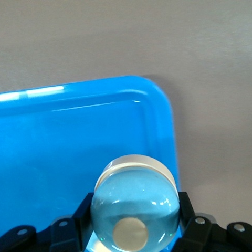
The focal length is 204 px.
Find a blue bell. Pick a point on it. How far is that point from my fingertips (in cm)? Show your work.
Where the fingertips would meet: at (136, 200), depth ≈ 16.4 cm
Blue bell: at (134, 210), depth ≈ 11.4 cm
Ahead = object depth - fingertip depth = 11.4 - 16.4 = -5.0 cm
Right of the fingertips ≈ 0.2 cm
Down from the fingertips ≈ -1.2 cm
Distance = √(ahead² + right² + down²) = √((-5.0)² + 0.2² + (-1.2)²) = 5.1 cm
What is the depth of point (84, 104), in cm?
20.6
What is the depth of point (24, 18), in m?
0.194
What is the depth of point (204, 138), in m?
0.218
